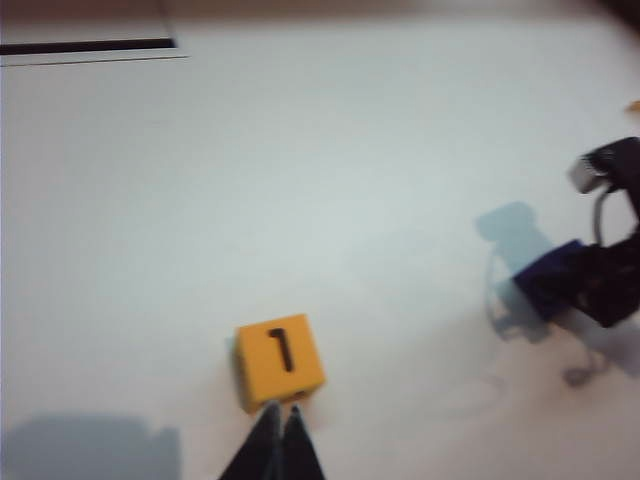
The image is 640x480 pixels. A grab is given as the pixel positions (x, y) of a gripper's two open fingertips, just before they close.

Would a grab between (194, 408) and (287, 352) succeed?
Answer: No

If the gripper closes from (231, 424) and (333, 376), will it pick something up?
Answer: Yes

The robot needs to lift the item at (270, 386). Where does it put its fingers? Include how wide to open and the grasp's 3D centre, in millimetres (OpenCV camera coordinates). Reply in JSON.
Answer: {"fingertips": [[224, 379], [320, 354]], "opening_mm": 74, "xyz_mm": [-40, 94, 341]}

